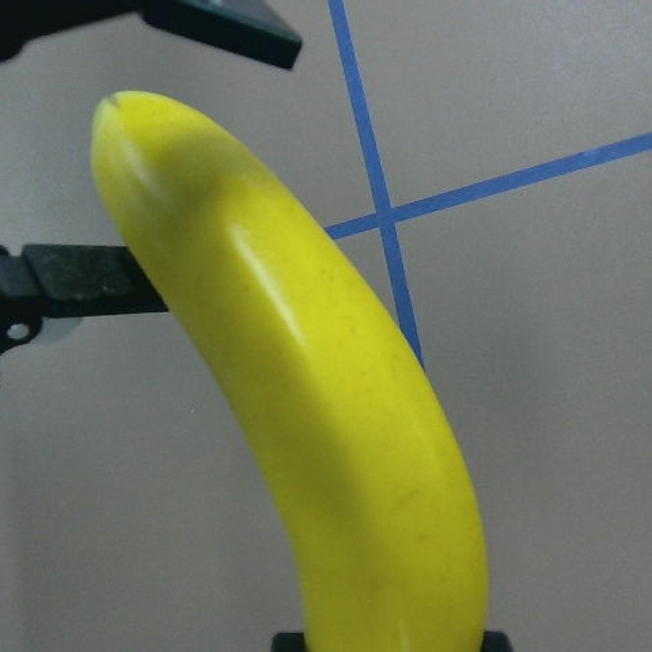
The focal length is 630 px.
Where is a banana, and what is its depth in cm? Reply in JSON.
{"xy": [321, 376], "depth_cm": 12.3}
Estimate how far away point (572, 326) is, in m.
0.357
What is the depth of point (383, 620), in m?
0.118
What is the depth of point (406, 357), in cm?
13.5
